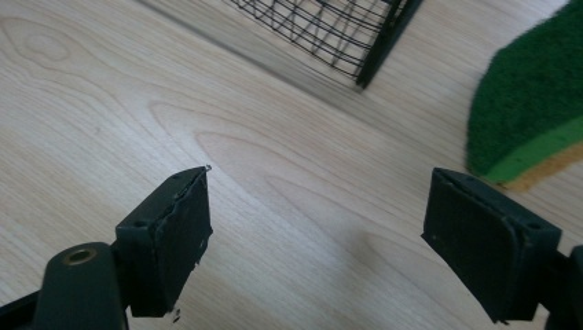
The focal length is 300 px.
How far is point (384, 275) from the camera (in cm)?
12.5
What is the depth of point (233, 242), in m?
0.12
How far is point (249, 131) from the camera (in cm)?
14.6
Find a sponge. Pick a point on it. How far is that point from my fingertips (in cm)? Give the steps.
Where the fingertips would meet: at (314, 187), depth ≈ 11.2 cm
Sponge: at (525, 125), depth ≈ 12.0 cm
Forward = object depth − fingertip depth = 12.0 − 11.2 = 0.8 cm
Right of the fingertips ≈ 8.6 cm
Down from the fingertips ≈ -2.4 cm
Straight-line distance = √(forward² + right² + down²) = √(0.8² + 8.6² + (-2.4)²) = 9.0 cm
